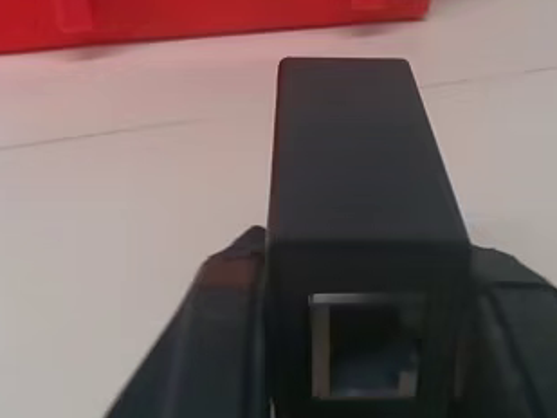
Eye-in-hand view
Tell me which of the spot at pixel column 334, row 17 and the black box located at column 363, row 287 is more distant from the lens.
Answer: Farther: the spot at pixel column 334, row 17
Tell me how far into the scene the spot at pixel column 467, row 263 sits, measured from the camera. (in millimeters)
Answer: 71 mm from the camera.
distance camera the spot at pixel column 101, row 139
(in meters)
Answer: It's about 0.198 m away.
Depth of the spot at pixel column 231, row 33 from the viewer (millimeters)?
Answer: Roughly 235 mm from the viewpoint.
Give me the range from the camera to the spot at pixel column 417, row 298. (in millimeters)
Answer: Roughly 72 mm.
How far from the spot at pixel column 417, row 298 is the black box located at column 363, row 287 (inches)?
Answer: Estimated: 0.2 in.
